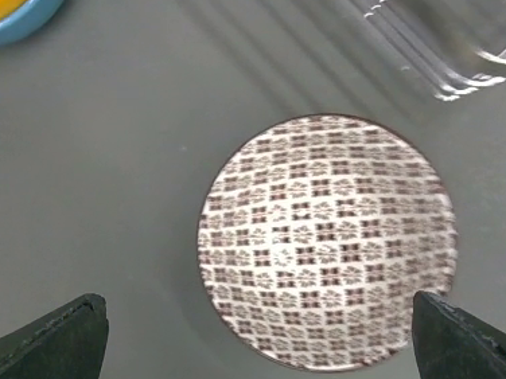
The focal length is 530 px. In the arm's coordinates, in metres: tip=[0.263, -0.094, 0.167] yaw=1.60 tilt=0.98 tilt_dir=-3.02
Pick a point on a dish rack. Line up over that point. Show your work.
Dish rack: at (468, 2)
Spot straight below the gripper: (285, 300)
Offset right in the image ≈ 0.099 m
Offset up in the image ≈ 0.164 m
Image right, in the arm's axes = (cos(yaw), sin(yaw)) = (cos(1.60), sin(1.60)) = (-0.029, 1.000)
Image up, in the arm's axes = (-sin(yaw), cos(yaw)) = (-1.000, -0.029)
Move = offset right * image right + offset up * image up = 0.099 * (-0.029, 1.000) + 0.164 * (-1.000, -0.029) = (-0.167, 0.094) m
Target = tip + move = (0.263, -0.094) + (-0.167, 0.094) = (0.096, 0.000) m
Distance to move = sqrt((-0.167)^2 + 0.094^2) = 0.192 m
Lined up to begin with (within 0.02 m)? 0.192 >= 0.02, so no
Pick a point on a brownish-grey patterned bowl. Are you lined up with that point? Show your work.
Brownish-grey patterned bowl: at (329, 223)
Spot straight below the gripper: (285, 300)
Offset right in the image ≈ 0.020 m
Offset up in the image ≈ 0.033 m
Image right, in the arm's axes = (cos(yaw), sin(yaw)) = (cos(1.60), sin(1.60)) = (-0.029, 1.000)
Image up, in the arm's axes = (-sin(yaw), cos(yaw)) = (-1.000, -0.029)
Move = offset right * image right + offset up * image up = 0.020 * (-0.029, 1.000) + 0.033 * (-1.000, -0.029) = (-0.034, 0.019) m
Target = tip + move = (0.263, -0.094) + (-0.034, 0.019) = (0.229, -0.075) m
Distance to move = sqrt((-0.034)^2 + 0.019^2) = 0.039 m
Lined up (within 0.02 m)? 0.039 >= 0.02, so no
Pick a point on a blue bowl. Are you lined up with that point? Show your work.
Blue bowl: at (35, 12)
Spot straight below the gripper: (285, 300)
Offset right in the image ≈ -0.137 m
Offset up in the image ≈ 0.158 m
Image right, in the arm's axes = (cos(yaw), sin(yaw)) = (cos(1.60), sin(1.60)) = (-0.029, 1.000)
Image up, in the arm's axes = (-sin(yaw), cos(yaw)) = (-1.000, -0.029)
Move = offset right * image right + offset up * image up = -0.137 * (-0.029, 1.000) + 0.158 * (-1.000, -0.029) = (-0.154, -0.142) m
Target = tip + move = (0.263, -0.094) + (-0.154, -0.142) = (0.109, -0.236) m
Distance to move = sqrt((-0.154)^2 + (-0.142)^2) = 0.209 m
Lined up (within 0.02 m)? 0.209 >= 0.02, so no
